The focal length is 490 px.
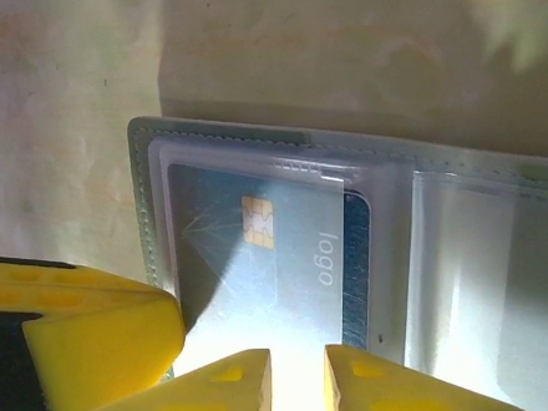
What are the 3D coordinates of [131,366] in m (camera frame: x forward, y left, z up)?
(0.114, 0.033, -0.037)

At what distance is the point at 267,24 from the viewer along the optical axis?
4.12 inches

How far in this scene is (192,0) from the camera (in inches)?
4.59

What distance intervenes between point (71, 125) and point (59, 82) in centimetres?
1.5

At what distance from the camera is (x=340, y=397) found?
2.81 inches

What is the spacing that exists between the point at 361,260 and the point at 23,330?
6.7 centimetres

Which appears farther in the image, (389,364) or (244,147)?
(244,147)

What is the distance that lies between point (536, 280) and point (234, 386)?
0.165 ft

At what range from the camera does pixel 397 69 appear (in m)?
0.089

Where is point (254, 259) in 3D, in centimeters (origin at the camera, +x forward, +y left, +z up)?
(10.9, 0.4, -1.2)

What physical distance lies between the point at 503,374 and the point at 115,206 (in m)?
0.127

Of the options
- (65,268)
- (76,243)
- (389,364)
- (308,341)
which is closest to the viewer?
(389,364)

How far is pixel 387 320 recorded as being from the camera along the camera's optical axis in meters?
0.094

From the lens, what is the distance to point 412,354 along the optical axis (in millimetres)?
94

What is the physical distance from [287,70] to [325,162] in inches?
1.04

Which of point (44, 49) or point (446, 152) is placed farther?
point (44, 49)

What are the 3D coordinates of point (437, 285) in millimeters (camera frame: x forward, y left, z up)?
(87, -30, -14)

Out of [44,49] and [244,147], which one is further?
[44,49]

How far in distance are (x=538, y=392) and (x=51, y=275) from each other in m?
0.116

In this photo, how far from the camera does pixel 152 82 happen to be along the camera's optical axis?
0.135 metres

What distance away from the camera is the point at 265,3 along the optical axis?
103mm

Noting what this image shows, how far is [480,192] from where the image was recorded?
78 millimetres

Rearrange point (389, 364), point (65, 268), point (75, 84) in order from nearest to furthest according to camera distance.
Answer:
point (389, 364), point (65, 268), point (75, 84)
